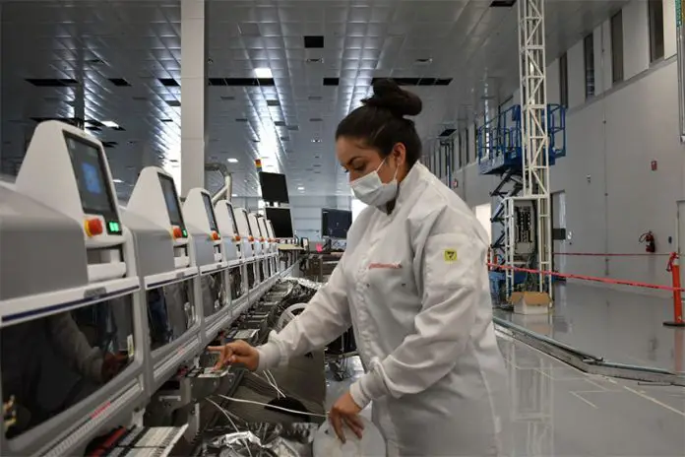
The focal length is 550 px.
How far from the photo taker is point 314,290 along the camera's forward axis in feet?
19.7

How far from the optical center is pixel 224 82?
14.6 m

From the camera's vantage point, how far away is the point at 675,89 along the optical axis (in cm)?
980

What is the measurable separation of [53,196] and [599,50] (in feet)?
43.1

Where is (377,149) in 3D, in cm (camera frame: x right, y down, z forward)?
(11, -24, 168)

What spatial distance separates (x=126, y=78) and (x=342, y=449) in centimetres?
1432

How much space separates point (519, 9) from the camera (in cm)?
993

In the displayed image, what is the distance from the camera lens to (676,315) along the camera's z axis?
7152 mm

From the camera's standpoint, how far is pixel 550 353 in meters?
6.17

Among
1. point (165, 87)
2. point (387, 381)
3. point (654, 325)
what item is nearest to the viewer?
point (387, 381)

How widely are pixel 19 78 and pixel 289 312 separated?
521 inches

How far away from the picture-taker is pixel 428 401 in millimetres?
1662

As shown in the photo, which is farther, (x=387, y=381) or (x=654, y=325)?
(x=654, y=325)

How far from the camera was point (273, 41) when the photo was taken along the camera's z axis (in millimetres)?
11945

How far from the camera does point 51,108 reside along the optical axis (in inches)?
659

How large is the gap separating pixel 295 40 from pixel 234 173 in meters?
18.7

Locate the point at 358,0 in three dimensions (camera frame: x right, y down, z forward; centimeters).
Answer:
(29, -410, 998)

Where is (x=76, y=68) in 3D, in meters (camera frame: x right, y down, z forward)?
(-6.46, -3.88, 13.45)

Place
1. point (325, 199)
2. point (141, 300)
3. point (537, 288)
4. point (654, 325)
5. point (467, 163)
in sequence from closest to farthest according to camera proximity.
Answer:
point (141, 300) → point (654, 325) → point (537, 288) → point (467, 163) → point (325, 199)

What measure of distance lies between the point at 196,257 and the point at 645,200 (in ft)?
34.0

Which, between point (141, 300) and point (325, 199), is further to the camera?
point (325, 199)

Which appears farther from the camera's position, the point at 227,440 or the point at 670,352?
the point at 670,352

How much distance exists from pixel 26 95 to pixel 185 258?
15596mm
